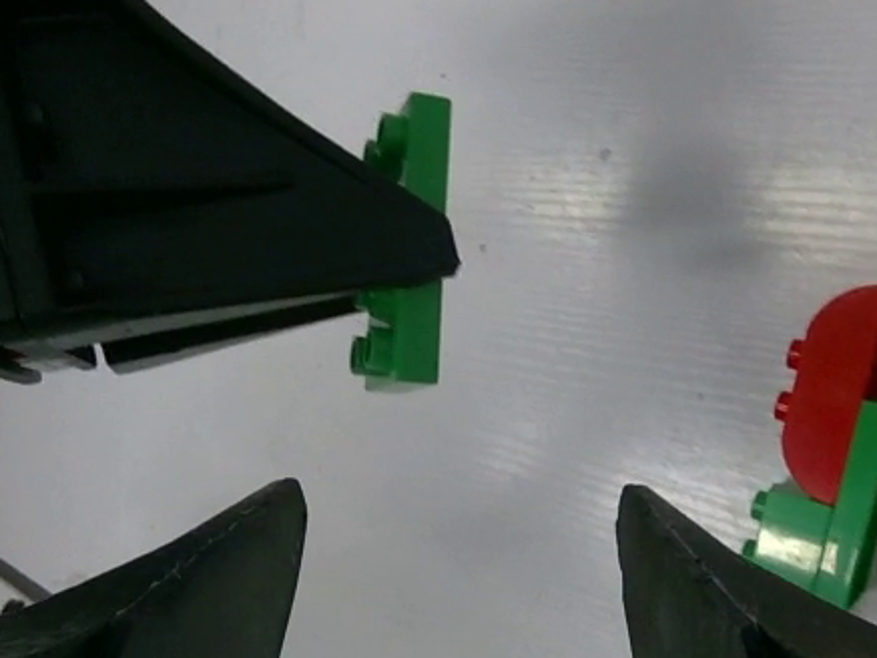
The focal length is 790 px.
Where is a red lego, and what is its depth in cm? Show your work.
Location: (841, 358)
Edges: (805, 492), (855, 290)
Span in pixels = sqrt((855 - 805)^2 + (492 - 290)^2) = 208 px
Real span ≈ 5.8 cm
Distance from the camera = focal length * real span / span in pixels = 790 * 5.8 / 208 = 22.0 cm
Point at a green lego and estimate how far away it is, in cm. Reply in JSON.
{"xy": [410, 149], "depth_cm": 16.4}
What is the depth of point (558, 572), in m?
0.309
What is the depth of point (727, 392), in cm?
26.4
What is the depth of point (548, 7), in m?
0.294
